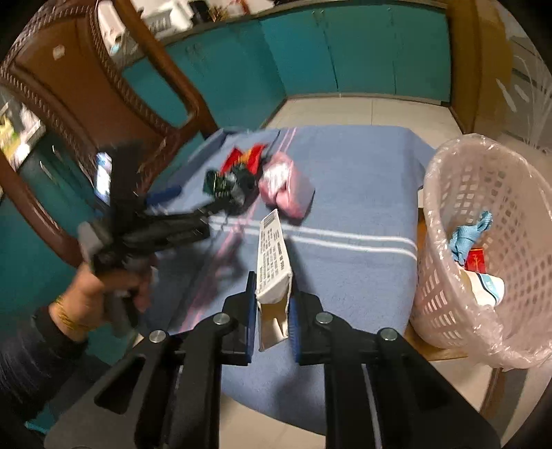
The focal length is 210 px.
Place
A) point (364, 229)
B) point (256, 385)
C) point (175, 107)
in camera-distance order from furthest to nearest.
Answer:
point (175, 107)
point (364, 229)
point (256, 385)

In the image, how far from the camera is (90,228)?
4.78 inches

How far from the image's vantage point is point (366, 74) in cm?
104.5

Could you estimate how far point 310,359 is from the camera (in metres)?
0.066

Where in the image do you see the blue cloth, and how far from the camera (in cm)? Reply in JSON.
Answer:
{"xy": [348, 193], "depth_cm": 24.6}

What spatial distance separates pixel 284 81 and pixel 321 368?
1689 millimetres

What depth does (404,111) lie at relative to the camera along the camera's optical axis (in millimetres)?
1005

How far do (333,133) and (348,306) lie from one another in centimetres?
28.0

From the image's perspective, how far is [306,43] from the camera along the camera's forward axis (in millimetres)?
1011

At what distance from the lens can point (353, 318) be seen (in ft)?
0.537

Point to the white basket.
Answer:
(483,241)

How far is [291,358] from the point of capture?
160 mm

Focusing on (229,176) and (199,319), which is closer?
(199,319)

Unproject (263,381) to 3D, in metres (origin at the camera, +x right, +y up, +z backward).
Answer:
(-0.008, -0.139, -0.153)

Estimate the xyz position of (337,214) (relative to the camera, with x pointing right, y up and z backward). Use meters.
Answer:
(0.074, 0.013, -0.235)

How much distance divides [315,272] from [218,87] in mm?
1019

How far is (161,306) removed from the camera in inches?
9.43

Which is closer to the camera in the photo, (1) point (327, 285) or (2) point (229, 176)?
(1) point (327, 285)

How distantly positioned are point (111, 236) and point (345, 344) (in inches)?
6.67

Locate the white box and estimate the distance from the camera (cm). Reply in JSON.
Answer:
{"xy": [274, 256], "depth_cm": 12.2}
